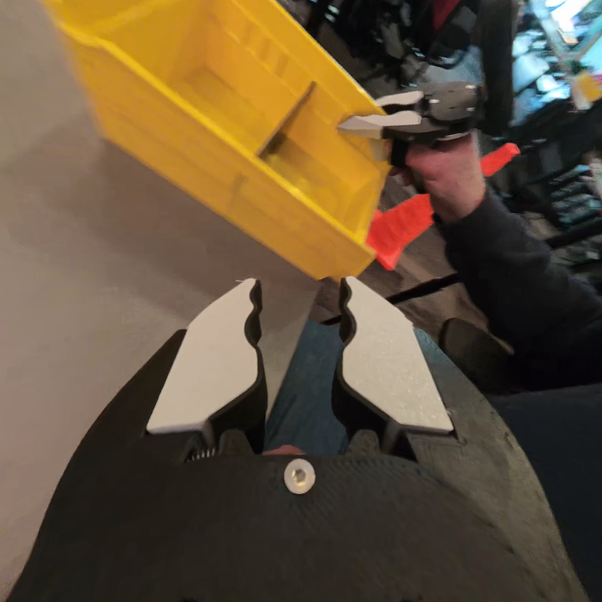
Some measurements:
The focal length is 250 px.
Q: Is the spot at <444, 179> more in the foreground than the spot at <129, 393>? Return a boolean.
A: False
Q: Which is nearest the camera out of the spot at <245, 47> and the spot at <132, 30>?
A: The spot at <132, 30>
Q: Depth estimate for the spot at <519, 310>, please.
A: 339 mm
Q: Is the spot at <393, 402> nearer than 50 mm to the camera or not? Return a boolean.
A: False
Q: Tell me the distance from the camera to the spot at <229, 270>.
A: 269 mm
Q: If I drew a straight line from the spot at <519, 310> to the spot at <444, 179>, how long would it be?
A: 201 mm
